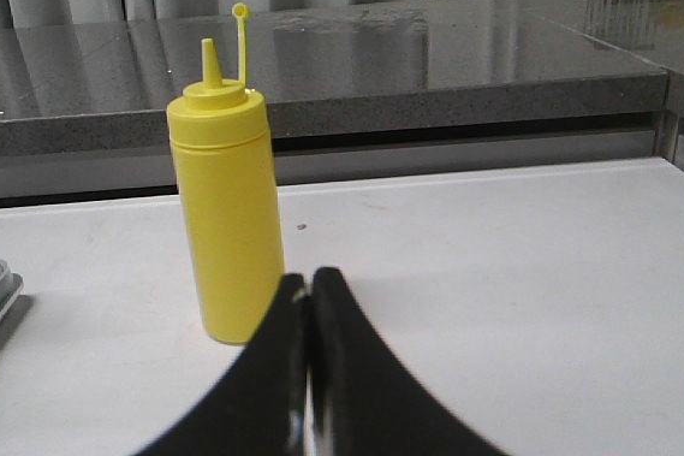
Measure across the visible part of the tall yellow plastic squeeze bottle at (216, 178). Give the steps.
Actual size: about 5.9 cm
Endpoints: (178, 185), (274, 168)
Size in pixels = sqrt((274 - 178)^2 + (185 - 168)^2) = 97 px
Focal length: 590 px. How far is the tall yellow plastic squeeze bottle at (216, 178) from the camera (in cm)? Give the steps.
Distance = focal length * actual size / size in pixels = 590 * 5.9 / 97 = 35.9 cm
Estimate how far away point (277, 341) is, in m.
0.087
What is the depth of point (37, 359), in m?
0.392
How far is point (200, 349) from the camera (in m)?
0.386
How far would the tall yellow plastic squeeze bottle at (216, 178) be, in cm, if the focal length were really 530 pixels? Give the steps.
Distance = focal length * actual size / size in pixels = 530 * 5.9 / 97 = 32.2 cm
